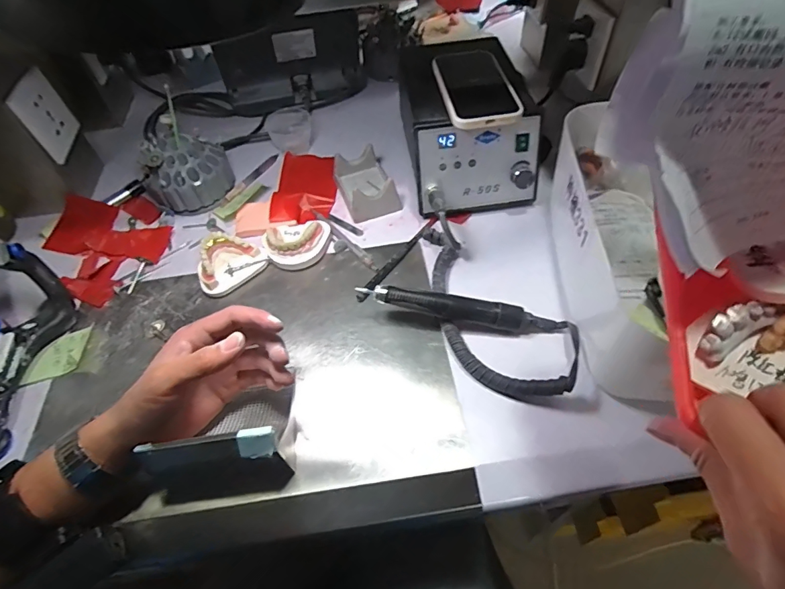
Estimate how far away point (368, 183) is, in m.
0.55
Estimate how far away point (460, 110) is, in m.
0.49
